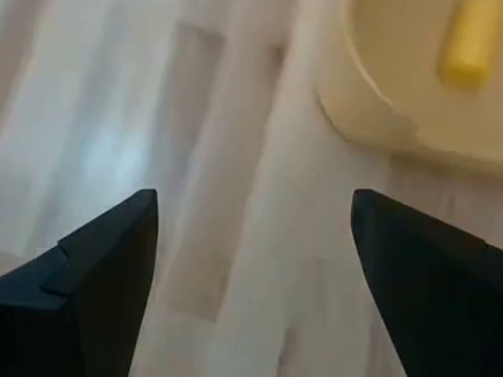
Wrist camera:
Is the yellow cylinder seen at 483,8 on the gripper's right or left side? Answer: right
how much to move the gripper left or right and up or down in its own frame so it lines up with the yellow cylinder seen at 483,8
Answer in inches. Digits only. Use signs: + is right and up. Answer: 6.8, 1.5
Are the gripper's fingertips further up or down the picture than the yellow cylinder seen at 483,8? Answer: down
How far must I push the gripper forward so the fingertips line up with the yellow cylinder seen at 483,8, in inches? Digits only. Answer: 8.2
